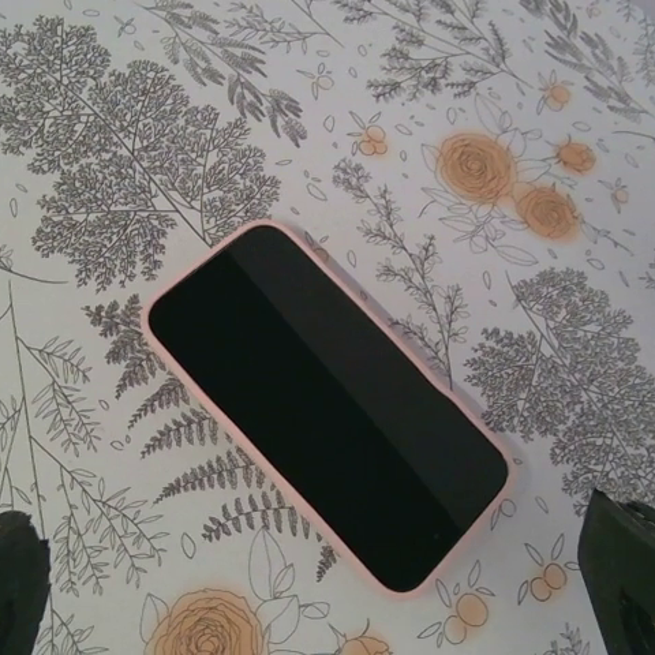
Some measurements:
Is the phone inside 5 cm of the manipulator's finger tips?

Nope.

